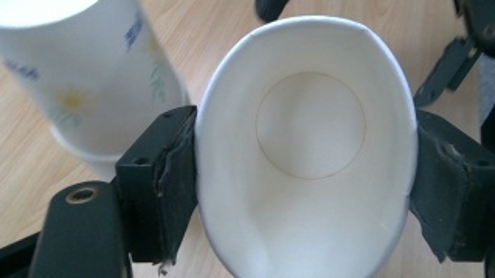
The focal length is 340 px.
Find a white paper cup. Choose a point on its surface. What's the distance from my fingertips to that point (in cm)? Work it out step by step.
Where the fingertips would meet: pixel (306, 154), depth ≈ 11.2 cm
White paper cup: pixel (306, 135), depth ≈ 11.9 cm
Ahead = object depth − fingertip depth = 11.9 − 11.2 = 0.7 cm
Right of the fingertips ≈ 0.1 cm
Down from the fingertips ≈ -0.6 cm
Straight-line distance = √(ahead² + right² + down²) = √(0.7² + 0.1² + (-0.6)²) = 0.9 cm
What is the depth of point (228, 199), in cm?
10.3
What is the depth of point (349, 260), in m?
0.10
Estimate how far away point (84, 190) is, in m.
0.07
